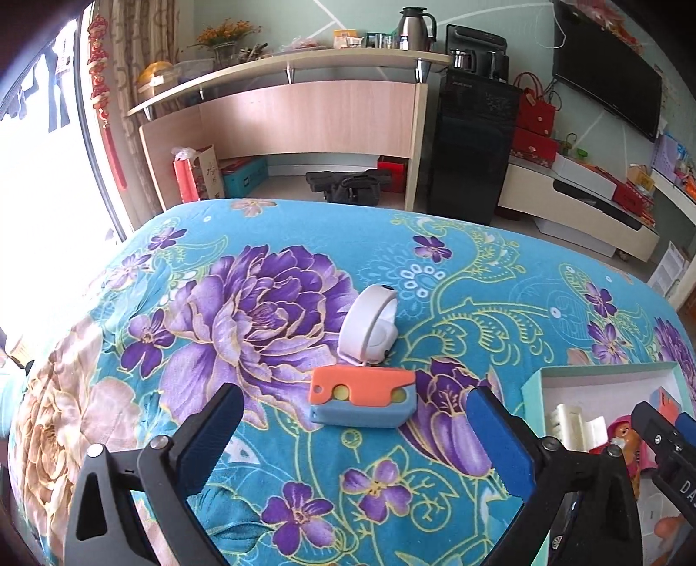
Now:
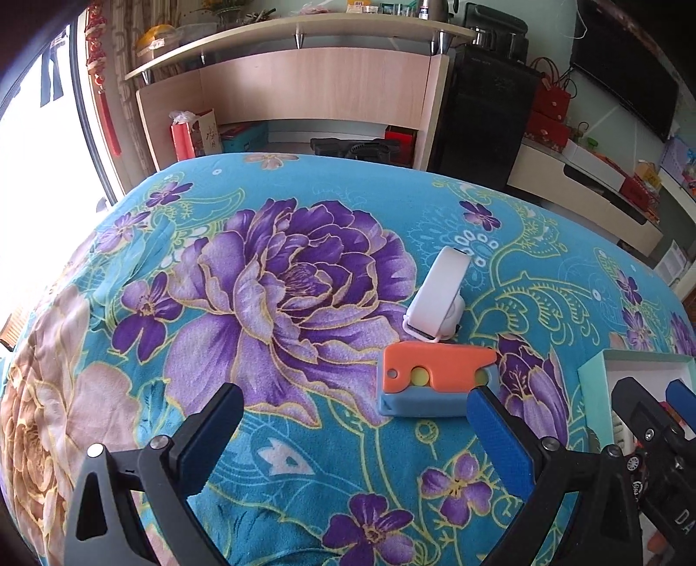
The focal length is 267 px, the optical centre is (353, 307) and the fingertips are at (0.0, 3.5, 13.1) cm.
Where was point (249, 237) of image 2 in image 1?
[228, 280]
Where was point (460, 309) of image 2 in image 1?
[391, 337]
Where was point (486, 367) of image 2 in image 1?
[404, 386]
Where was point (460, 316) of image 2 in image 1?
[391, 343]
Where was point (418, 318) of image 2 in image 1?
[345, 345]
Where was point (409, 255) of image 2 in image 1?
[355, 292]
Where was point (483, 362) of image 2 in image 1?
[400, 382]
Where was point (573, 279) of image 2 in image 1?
[527, 299]
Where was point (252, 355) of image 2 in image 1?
[223, 374]
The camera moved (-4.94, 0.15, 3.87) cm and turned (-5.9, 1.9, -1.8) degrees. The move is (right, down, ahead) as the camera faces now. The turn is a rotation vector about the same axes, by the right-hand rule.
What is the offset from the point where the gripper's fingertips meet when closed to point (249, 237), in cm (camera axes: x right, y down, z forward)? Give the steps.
Match in image 1: (228, 280)
Lens distortion: too large to triangulate
Estimated depth ≈ 21.0 cm
Right of the camera ≈ -8.8 cm
Down from the camera ≈ -5.9 cm
Offset = (right, down, depth) - fingertips = (-8.8, -5.9, 21.0) - (0.0, 3.5, 13.1) = (-8.8, -9.4, 7.9) cm
If I closed now, would that point be between the fingertips? no
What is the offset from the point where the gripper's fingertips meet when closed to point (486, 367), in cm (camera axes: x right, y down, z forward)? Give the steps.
Match in image 1: (404, 386)
Lens distortion: too large to triangulate
Estimated depth ≈ 13.7 cm
Right of the camera ≈ 7.6 cm
Down from the camera ≈ 3.4 cm
Offset = (right, down, depth) - fingertips = (7.6, 3.4, 13.7) - (0.0, 3.5, 13.1) = (7.6, -0.1, 0.6) cm
If I closed now, would that point be between the fingertips? no
